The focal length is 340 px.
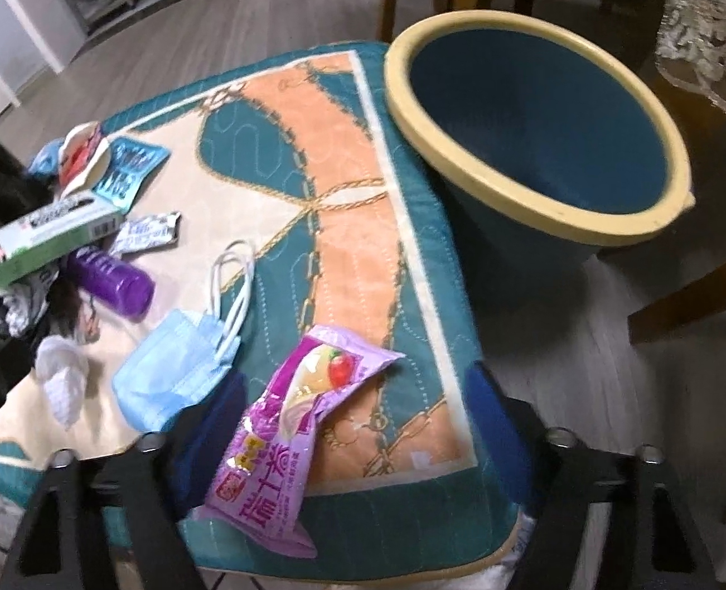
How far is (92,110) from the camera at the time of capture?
688mm

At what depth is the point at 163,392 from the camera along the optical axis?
0.149 m

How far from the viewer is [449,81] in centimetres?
29.0

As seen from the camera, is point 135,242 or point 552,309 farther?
point 552,309

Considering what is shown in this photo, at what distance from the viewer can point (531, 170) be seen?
400 mm

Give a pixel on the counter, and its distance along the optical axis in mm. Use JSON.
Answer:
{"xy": [413, 226], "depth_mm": 193}

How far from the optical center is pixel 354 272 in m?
0.190

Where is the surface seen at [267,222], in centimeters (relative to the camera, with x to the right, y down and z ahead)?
(-6.0, -4.6, 20.9)

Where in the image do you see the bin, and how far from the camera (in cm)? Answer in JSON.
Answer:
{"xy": [536, 137], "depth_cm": 35.3}

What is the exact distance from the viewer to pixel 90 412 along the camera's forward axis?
175mm

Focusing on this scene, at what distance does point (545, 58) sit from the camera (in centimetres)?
25.6

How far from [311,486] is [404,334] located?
9.3 centimetres

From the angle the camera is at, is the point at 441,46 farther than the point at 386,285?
Yes

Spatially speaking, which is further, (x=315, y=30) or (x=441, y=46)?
(x=315, y=30)

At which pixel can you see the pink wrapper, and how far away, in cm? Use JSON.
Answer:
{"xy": [296, 427], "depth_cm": 13.8}

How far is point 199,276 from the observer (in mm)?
201

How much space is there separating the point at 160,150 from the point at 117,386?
20.2cm

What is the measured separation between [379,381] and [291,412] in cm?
4.7

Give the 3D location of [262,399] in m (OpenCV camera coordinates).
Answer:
(-0.049, 0.052, 0.159)

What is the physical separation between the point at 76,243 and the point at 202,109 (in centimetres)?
16.5
